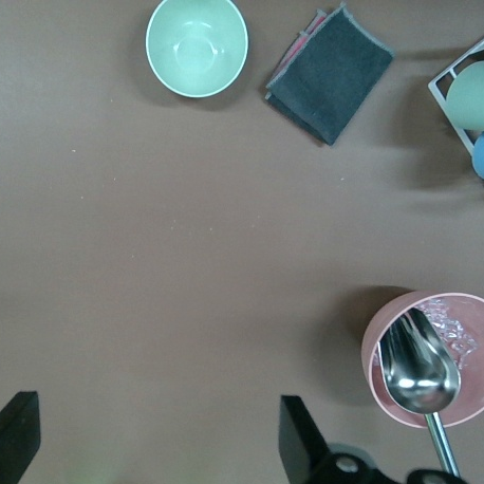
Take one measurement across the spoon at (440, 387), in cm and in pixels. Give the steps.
Actual size ≈ 8.3 cm
Endpoints: (407, 410), (458, 376)
Size in the image = √((458 − 407)² + (410 − 376)²) = 61 px
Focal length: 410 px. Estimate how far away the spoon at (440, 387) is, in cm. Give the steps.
Distance from the camera = focal length × actual size ÷ size in the image = 410 × 8.3 ÷ 61 = 55.8 cm
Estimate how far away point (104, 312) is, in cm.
60.6
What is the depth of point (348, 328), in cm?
62.3
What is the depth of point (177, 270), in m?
0.59
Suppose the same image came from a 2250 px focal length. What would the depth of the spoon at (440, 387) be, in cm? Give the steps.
Distance from the camera = focal length × actual size ÷ size in the image = 2250 × 8.3 ÷ 61 = 306.1 cm
